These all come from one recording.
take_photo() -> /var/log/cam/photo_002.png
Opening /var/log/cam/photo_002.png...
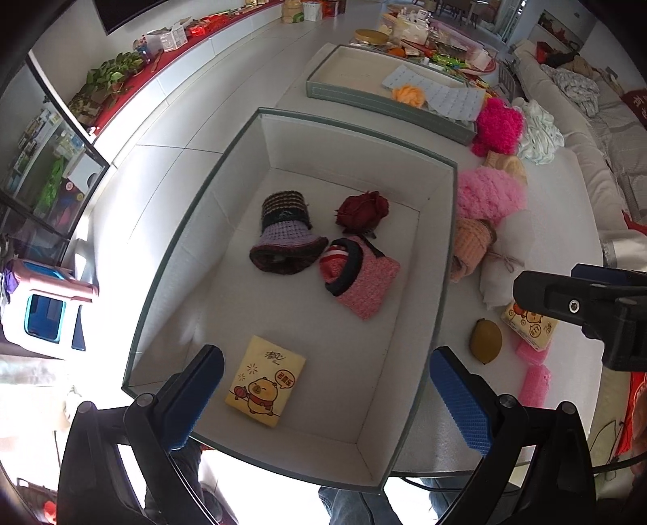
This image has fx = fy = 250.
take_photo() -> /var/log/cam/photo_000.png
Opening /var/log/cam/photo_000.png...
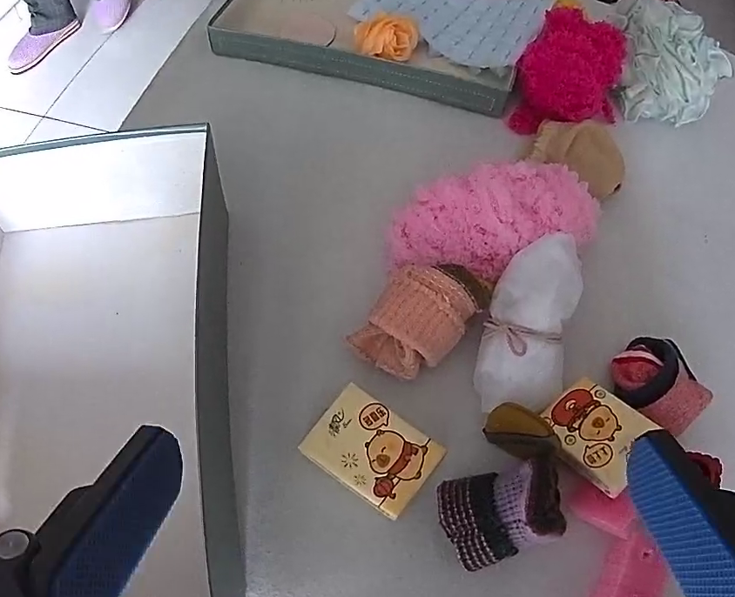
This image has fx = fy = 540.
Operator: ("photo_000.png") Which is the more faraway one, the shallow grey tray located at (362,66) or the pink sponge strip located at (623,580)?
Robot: the shallow grey tray
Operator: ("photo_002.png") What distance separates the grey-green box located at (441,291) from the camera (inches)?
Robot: 6.4 in
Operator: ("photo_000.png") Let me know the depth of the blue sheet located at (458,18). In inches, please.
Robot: 19.3 in
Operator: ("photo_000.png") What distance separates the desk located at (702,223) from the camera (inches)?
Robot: 16.8 in
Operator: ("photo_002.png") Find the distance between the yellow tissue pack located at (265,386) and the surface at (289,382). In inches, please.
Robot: 0.9 in
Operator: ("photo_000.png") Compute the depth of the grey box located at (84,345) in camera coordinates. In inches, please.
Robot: 13.5 in
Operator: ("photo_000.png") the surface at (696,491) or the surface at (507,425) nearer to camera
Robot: the surface at (696,491)
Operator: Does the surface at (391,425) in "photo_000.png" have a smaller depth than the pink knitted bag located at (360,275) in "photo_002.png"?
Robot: nope
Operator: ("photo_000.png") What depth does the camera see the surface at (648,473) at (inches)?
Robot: 3.7 in
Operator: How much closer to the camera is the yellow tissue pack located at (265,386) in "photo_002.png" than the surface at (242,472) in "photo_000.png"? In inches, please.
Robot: 4.5 in
